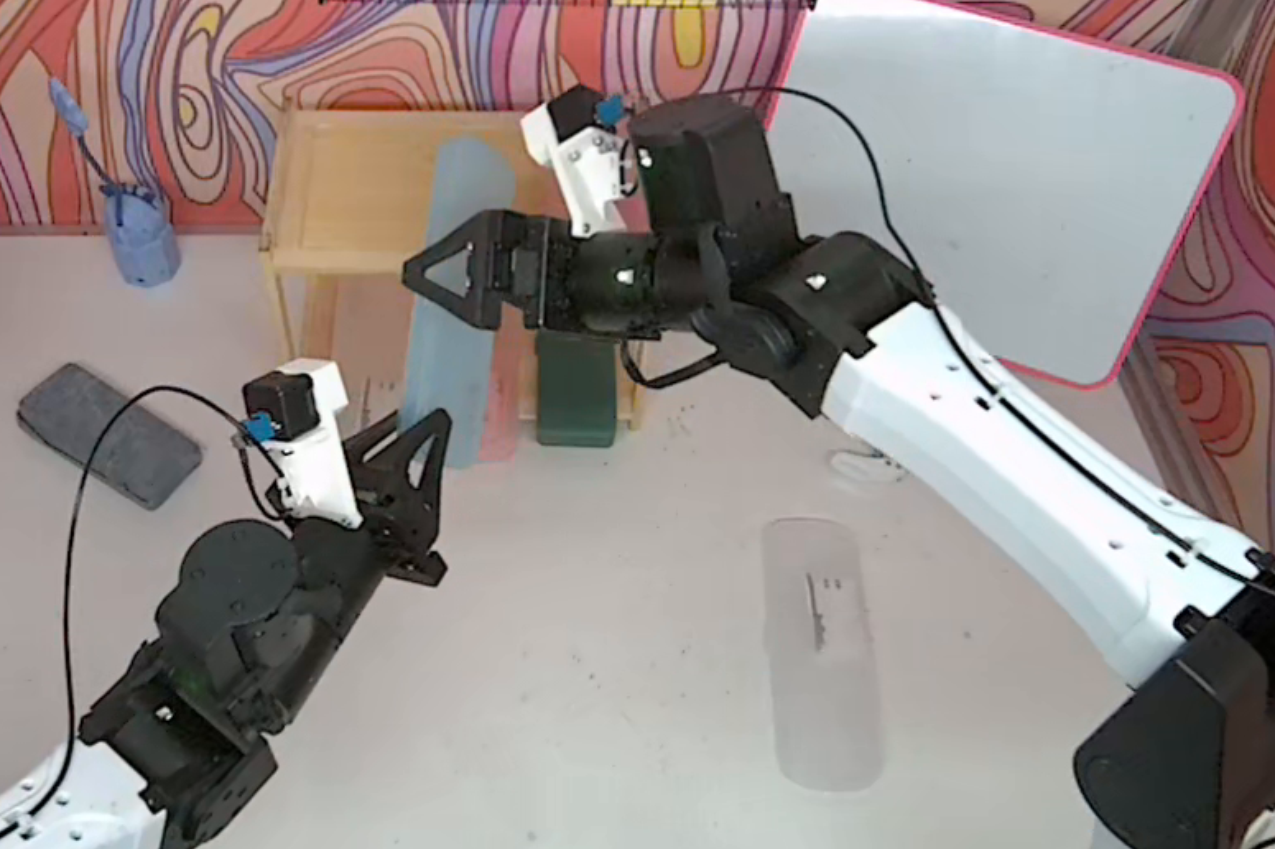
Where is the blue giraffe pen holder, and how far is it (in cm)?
(145, 245), 114.7 cm
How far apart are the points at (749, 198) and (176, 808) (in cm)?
40.3
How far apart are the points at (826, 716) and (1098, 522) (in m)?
0.461
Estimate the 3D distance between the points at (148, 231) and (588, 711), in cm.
59.0
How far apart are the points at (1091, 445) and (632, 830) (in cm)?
47.8
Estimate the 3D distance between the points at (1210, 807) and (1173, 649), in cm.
6.5
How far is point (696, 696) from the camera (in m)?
0.921
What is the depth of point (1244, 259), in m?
1.051
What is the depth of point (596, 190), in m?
0.711
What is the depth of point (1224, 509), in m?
1.076
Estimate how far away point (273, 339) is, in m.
0.977
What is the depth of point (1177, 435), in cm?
113.0
